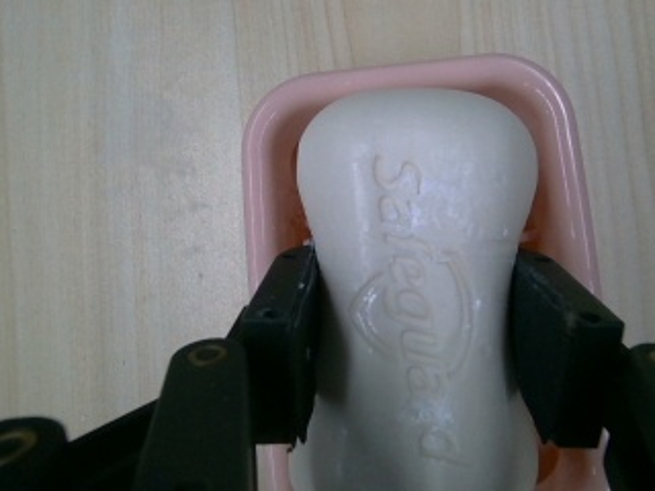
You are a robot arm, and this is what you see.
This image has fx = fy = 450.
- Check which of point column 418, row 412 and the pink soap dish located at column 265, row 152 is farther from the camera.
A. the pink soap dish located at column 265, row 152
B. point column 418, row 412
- A. the pink soap dish located at column 265, row 152
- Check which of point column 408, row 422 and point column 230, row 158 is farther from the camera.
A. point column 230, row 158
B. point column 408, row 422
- A. point column 230, row 158
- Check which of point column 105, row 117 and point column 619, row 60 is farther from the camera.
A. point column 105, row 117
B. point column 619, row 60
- A. point column 105, row 117
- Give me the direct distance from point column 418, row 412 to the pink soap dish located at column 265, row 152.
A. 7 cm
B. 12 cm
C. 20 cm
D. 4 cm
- A. 7 cm
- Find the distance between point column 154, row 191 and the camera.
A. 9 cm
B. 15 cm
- B. 15 cm
